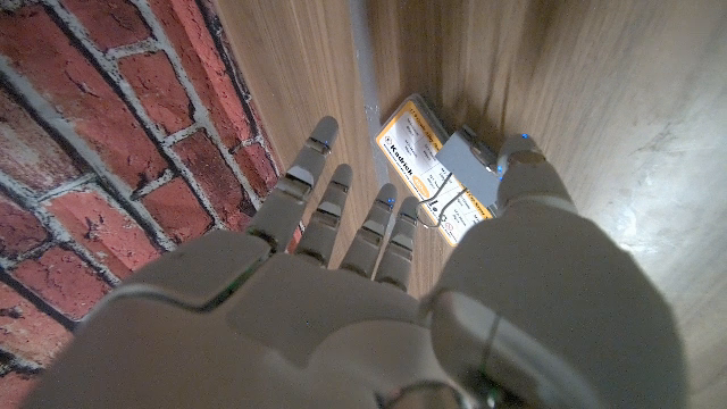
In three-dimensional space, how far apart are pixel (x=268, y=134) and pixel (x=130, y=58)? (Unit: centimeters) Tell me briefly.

Close to 18.1 centimetres.

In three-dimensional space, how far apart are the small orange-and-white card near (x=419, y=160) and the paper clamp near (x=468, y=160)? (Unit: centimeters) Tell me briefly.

Close to 5.0 centimetres.

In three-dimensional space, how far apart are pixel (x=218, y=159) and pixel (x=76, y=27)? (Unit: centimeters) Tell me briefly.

Close to 18.5 centimetres.

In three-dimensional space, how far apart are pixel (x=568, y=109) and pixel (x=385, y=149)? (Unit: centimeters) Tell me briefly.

Close to 13.4 centimetres.

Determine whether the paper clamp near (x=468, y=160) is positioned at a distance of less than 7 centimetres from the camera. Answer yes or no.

no

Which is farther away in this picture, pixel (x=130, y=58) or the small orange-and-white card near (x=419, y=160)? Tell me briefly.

Pixel (x=130, y=58) is farther.

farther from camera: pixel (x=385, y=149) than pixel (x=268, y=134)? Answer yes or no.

no

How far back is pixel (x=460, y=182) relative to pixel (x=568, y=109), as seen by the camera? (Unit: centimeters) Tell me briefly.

Pixel (x=460, y=182) is farther by 3.8 centimetres.

